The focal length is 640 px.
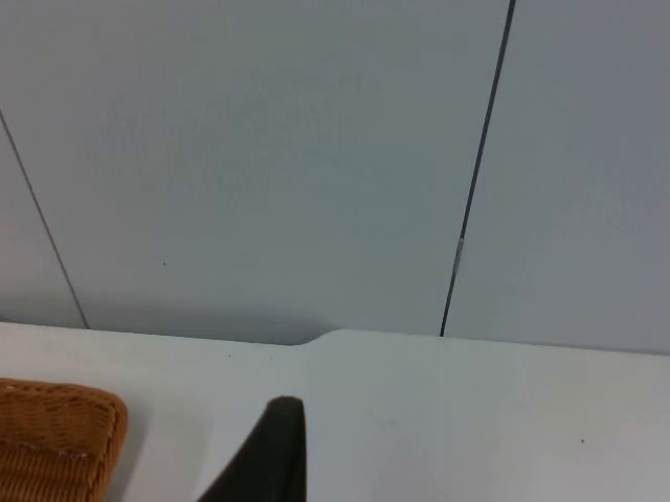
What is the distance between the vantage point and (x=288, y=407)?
111 mm

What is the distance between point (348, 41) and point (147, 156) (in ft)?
0.691

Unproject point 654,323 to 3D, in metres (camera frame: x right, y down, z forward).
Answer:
(0.333, 0.057, 0.669)

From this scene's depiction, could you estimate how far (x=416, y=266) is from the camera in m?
0.636

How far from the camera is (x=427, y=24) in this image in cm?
45.3

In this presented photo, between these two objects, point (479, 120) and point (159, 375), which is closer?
point (479, 120)

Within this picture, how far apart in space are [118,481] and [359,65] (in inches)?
16.52

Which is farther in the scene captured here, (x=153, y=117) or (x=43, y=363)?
(x=43, y=363)

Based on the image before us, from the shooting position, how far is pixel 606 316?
2.186ft

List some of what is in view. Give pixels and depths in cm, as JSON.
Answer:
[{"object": "grey partition wall", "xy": [314, 158], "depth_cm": 54.9}]

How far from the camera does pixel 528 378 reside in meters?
0.677

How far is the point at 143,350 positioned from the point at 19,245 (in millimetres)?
166

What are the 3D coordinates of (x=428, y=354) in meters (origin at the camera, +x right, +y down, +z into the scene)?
(0.104, 0.093, 0.698)

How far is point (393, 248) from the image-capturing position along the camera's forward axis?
620 mm

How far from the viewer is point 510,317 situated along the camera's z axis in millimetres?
681

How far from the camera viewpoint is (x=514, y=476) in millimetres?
593

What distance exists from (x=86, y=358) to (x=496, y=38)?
0.514 meters

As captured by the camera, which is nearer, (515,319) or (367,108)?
(367,108)
